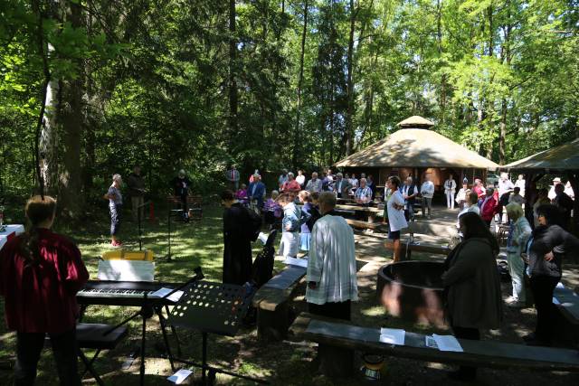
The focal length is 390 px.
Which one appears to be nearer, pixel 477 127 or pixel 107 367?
pixel 107 367

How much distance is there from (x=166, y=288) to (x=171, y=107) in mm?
13322

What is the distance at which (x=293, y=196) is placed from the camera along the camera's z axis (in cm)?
851

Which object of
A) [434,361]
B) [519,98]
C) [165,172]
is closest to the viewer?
[434,361]

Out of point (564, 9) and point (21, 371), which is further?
point (564, 9)

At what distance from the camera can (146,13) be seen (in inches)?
545

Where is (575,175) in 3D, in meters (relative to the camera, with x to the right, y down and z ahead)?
(8.27, -0.50, 11.39)

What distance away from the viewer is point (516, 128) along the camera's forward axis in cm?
3369

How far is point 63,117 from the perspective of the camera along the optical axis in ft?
37.7

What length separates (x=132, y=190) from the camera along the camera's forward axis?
42.2 ft

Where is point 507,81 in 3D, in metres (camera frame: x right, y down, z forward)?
(14.03, -7.17, 25.44)

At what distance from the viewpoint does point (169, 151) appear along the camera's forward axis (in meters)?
17.2

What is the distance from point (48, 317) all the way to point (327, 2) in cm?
3144

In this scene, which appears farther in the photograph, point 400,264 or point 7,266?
point 400,264

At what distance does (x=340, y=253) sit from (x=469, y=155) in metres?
19.6

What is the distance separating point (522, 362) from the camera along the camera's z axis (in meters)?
3.45

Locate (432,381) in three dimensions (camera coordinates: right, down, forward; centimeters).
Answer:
(152, 200, 418)

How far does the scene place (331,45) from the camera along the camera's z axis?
96.0ft

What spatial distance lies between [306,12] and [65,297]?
29.7 meters

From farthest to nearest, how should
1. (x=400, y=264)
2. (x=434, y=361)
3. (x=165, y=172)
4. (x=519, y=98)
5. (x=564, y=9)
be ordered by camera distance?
(x=519, y=98)
(x=165, y=172)
(x=564, y=9)
(x=400, y=264)
(x=434, y=361)

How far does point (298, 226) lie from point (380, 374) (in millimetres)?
3942

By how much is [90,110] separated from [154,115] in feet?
10.7

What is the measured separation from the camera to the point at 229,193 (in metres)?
5.67
